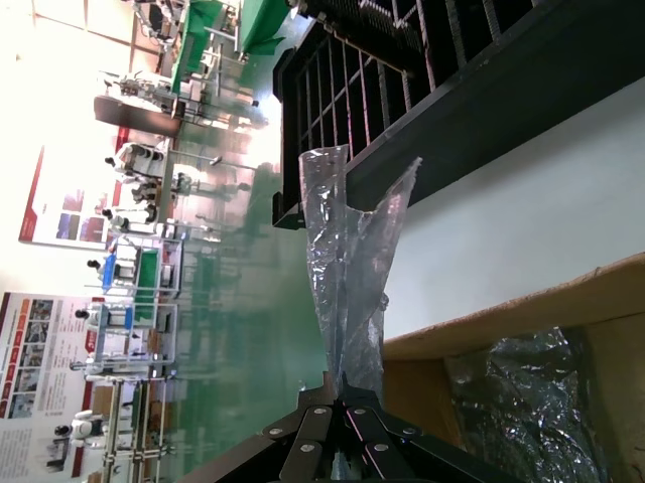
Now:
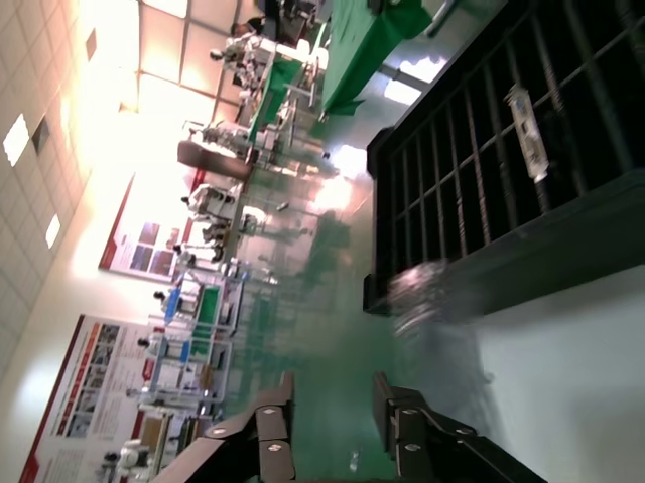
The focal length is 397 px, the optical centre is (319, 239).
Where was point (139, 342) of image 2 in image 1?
[77, 314]
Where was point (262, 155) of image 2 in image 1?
[189, 108]
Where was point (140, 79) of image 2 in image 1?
[37, 23]
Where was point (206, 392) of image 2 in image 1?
[155, 356]
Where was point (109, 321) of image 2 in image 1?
[40, 296]
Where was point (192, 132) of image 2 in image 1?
[108, 85]
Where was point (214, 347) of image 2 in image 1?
[159, 311]
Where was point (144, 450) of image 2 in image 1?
[97, 419]
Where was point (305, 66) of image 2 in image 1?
[227, 8]
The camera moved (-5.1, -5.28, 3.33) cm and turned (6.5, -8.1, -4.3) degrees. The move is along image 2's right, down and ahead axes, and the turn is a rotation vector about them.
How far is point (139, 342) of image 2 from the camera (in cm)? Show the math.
Match in image 1: (77, 314)
Lens distortion: small
With the camera's turn undone = (77, 314) rotated by (-6.5, 8.1, 4.3) degrees = (137, 339)
Parallax in y = 339 - 342 = -3 px, too small to triangulate
Depth by eye ≈ 616.8 cm
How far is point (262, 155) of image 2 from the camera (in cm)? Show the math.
Match in image 1: (189, 108)
Lens distortion: small
With the camera's turn undone = (189, 108) rotated by (-6.5, 8.1, 4.3) degrees = (260, 153)
Parallax in x = 260 - 262 = -2 px, too small to triangulate
Depth by eye ≈ 624.7 cm
